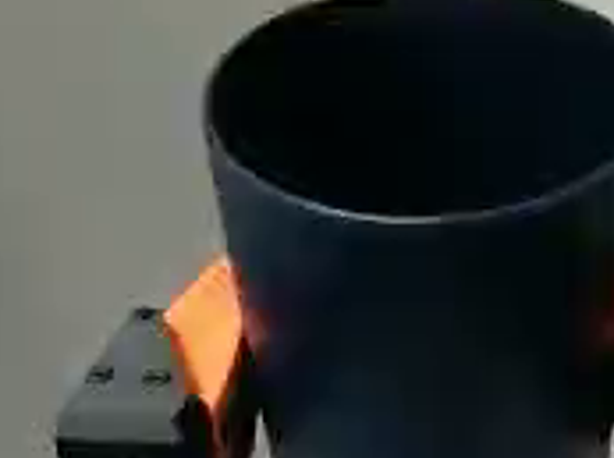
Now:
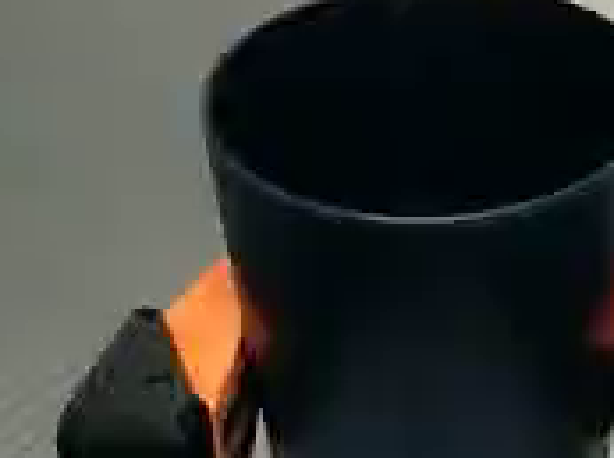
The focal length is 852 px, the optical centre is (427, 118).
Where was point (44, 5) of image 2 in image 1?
[72, 106]
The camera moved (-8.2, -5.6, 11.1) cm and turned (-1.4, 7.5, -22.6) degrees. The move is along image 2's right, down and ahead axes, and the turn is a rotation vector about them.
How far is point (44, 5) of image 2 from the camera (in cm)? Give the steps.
Match in image 1: (72, 106)
Lens distortion: small
Without the rotation = (72, 106) rotated by (1.4, -7.5, 22.6) degrees = (-26, -83)
Disparity in y = -83 − 5 = -88 px
Pixels from centre = -83 − 118 = -201 px
Depth = (focal length × move down − pixels from centre × move ahead) ÷ disparity = (852 × (-5.6) − (-201) × 11.1) ÷ (-88) = (-4771.2 − (-2231.1)) ÷ (-88) = -2540.1 ÷ (-88) = 28.9 cm
